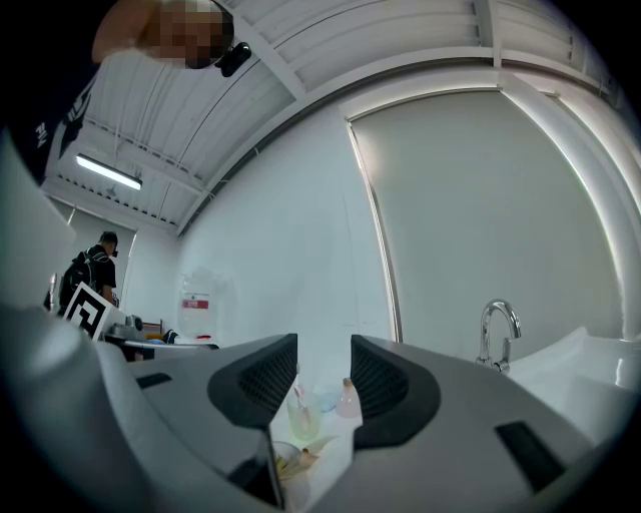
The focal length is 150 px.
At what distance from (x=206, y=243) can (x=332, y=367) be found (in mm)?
1865

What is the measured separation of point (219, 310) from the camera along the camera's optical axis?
97.1 centimetres

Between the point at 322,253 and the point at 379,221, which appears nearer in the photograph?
the point at 322,253

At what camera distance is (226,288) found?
99.6cm

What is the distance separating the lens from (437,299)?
523mm

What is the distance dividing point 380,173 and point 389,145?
0.869ft

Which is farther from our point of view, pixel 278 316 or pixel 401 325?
pixel 278 316

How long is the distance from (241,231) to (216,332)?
2.559 feet

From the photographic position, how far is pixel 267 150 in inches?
53.53

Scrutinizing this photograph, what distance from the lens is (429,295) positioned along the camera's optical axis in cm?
54.5

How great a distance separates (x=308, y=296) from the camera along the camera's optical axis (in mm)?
608

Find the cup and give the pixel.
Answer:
[284,458]

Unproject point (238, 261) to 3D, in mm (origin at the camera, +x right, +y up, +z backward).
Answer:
(-597, -14, -993)

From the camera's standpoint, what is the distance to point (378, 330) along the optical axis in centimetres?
43.6

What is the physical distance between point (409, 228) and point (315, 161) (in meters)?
0.682

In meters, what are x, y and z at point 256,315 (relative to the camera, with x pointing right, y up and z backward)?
(-0.355, -0.301, -0.748)

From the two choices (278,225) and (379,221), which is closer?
(379,221)

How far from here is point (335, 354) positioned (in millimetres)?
482
